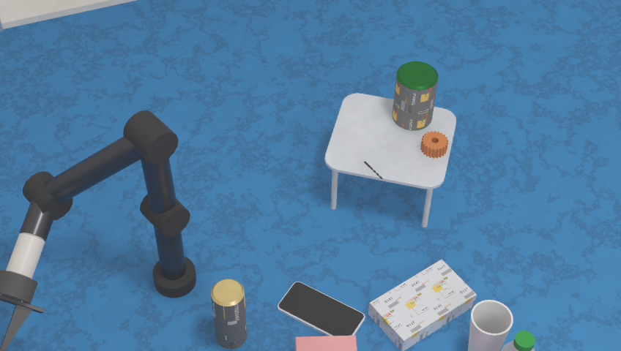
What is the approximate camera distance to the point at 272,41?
216.1 cm

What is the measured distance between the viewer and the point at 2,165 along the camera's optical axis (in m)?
1.906

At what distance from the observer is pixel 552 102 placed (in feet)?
6.714

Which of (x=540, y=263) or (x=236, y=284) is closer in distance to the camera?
(x=236, y=284)

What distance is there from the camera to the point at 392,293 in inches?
66.00

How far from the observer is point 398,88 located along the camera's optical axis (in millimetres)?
1747

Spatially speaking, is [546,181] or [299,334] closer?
[299,334]

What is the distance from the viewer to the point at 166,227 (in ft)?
5.121

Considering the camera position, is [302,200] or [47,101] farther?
[47,101]

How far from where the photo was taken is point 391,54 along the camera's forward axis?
213.8 centimetres

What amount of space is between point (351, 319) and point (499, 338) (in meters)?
0.260

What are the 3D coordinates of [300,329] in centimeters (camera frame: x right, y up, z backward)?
(-1.7, -26.0, -166.9)

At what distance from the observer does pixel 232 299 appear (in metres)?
1.546

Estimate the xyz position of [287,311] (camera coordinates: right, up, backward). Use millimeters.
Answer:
(-39, -232, -1682)

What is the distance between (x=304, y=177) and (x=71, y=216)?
44.1cm

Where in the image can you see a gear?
[434, 144]

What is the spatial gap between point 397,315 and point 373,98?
0.435 metres

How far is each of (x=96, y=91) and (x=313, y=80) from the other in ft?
1.485

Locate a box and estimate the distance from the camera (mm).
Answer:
[422, 305], 1661 mm
